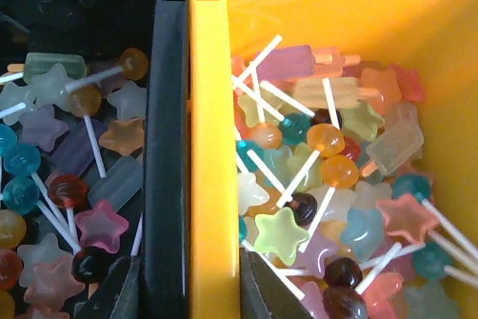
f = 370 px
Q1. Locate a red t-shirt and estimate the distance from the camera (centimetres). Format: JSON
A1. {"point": null, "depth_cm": null}

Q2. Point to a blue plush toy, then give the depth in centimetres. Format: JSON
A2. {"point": null, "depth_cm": null}

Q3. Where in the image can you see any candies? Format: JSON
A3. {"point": [327, 181]}

